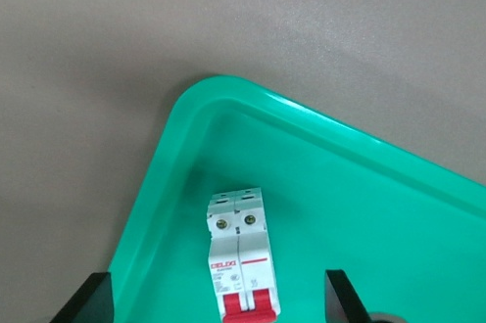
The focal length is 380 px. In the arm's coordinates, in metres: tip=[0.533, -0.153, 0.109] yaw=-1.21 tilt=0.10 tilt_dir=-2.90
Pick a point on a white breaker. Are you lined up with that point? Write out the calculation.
White breaker: at (239, 256)
Spot straight below the gripper: (226, 208)
Offset right in the picture ≈ 0.008 m
Offset up in the picture ≈ -0.018 m
Picture right, in the arm's axes = (cos(yaw), sin(yaw)) = (cos(-1.21), sin(-1.21)) = (0.353, -0.936)
Picture up, in the arm's axes = (-sin(yaw), cos(yaw)) = (0.936, 0.353)
Move = offset right × picture right + offset up × picture up = 0.008 × (0.353, -0.936) + (-0.018) × (0.936, 0.353) = (-0.014, -0.014) m
Goal = tip + move = (0.533, -0.153) + (-0.014, -0.014) = (0.519, -0.167) m
Length of the move = √((-0.014)² + (-0.014)²) = 0.01980 m
Lined up (within 0.02 m)? 0.01980 < 0.02, so yes
